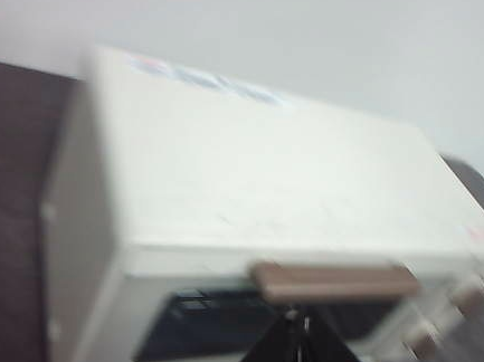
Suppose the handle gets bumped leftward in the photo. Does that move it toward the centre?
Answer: Yes
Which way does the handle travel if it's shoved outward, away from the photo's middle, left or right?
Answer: Right
